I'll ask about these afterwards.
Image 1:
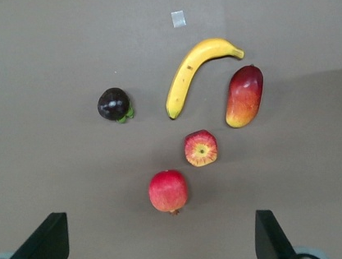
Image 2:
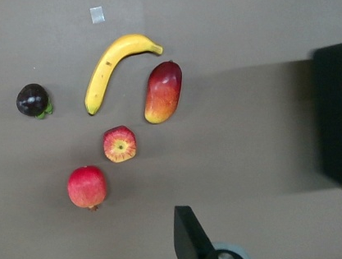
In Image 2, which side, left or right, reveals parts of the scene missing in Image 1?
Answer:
right
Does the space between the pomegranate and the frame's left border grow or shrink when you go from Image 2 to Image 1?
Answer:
grow
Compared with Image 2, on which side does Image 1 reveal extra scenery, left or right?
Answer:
left
